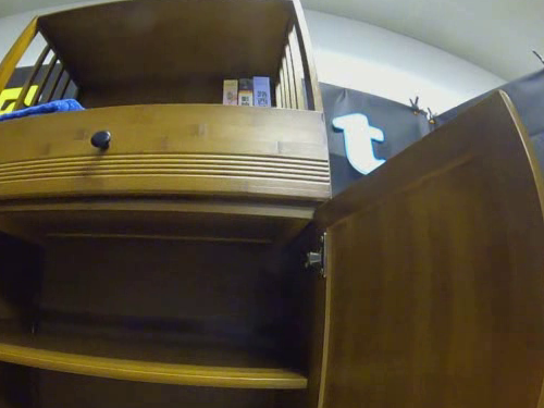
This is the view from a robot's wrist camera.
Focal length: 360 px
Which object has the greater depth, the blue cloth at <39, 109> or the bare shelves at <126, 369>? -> the blue cloth
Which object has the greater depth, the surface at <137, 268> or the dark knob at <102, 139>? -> the surface at <137, 268>
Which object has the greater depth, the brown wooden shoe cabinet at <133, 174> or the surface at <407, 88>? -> the surface at <407, 88>
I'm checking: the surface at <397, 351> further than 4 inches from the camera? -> yes
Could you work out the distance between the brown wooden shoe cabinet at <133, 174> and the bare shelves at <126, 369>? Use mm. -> ~270 millimetres
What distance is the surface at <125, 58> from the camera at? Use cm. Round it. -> ~83 centimetres
